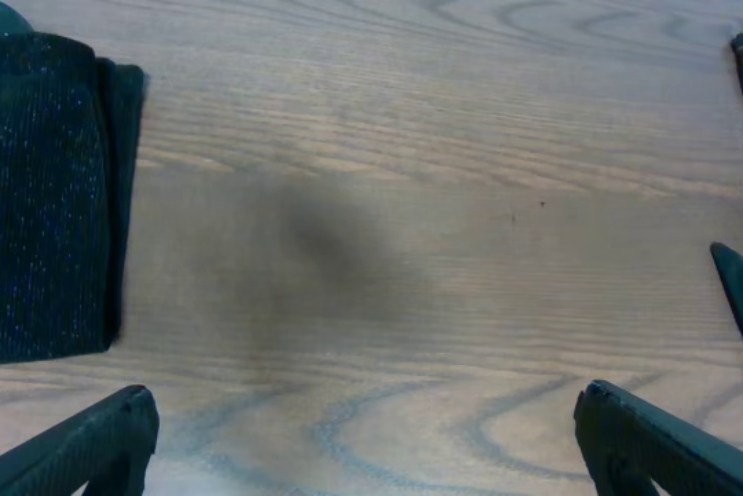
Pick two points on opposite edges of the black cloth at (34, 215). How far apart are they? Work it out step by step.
Physical size ≈ 22.4 cm
Endpoints: (34, 32), (34, 358)
Apparent size = 358 - 32 = 326 px
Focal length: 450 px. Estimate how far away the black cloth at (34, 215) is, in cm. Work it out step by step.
Depth = focal length × physical size / apparent size = 450 × 22.4 / 326 = 30.9 cm
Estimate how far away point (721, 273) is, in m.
0.429
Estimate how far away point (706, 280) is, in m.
0.425
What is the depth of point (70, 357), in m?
0.310
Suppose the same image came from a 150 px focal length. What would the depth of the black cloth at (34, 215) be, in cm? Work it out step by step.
Depth = focal length × physical size / apparent size = 150 × 22.4 / 326 = 10.3 cm
